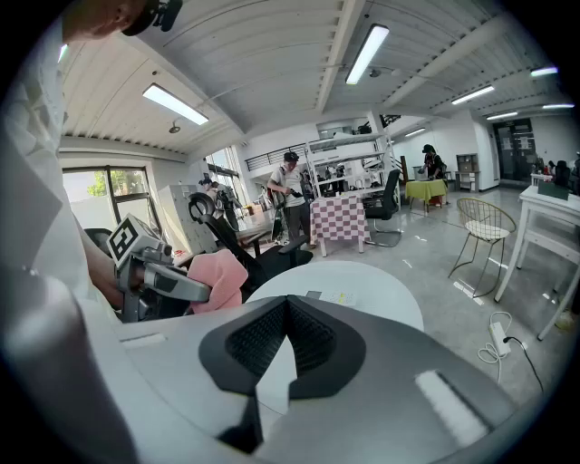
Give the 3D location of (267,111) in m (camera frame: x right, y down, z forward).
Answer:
(-0.501, -2.672, 2.525)

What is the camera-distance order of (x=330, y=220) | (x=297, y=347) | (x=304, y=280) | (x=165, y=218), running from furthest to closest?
(x=165, y=218), (x=330, y=220), (x=304, y=280), (x=297, y=347)

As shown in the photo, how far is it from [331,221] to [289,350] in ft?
5.036

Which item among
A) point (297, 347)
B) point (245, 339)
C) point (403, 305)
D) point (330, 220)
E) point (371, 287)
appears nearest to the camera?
point (245, 339)

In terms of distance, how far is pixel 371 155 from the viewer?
2.634m

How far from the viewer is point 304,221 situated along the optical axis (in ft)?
6.896

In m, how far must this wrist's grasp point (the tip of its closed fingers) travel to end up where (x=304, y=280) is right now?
0.379

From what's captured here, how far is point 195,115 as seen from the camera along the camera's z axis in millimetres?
1445

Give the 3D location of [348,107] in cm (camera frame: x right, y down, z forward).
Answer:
(146.8, -303.4, 256.4)

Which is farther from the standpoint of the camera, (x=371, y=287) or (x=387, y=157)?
(x=387, y=157)

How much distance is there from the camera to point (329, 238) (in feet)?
5.629

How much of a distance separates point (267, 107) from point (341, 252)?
323.8 centimetres

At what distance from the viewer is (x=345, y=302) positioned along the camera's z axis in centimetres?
31.4

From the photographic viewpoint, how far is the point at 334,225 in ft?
5.377

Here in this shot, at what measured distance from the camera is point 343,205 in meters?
1.531

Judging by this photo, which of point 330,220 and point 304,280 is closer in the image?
point 304,280

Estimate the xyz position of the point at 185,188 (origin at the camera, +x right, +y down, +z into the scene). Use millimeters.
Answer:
(-2443, -952, 2657)

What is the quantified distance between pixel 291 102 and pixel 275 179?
2.195 metres

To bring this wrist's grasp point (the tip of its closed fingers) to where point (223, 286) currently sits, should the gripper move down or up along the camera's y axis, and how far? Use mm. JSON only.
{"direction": "down", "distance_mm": 28}

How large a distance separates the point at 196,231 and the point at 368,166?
4216 millimetres

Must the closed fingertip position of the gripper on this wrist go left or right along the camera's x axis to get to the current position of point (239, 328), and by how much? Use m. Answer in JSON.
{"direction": "left", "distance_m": 0.020}

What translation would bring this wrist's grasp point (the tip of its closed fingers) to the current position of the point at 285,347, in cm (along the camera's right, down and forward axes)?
(-0.1, 21.0, 13.7)

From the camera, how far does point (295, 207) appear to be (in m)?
1.958

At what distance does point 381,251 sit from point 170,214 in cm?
387.4

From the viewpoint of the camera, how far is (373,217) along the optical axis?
159.8 centimetres

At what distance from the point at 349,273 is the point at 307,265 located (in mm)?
173

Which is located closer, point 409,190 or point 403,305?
point 403,305
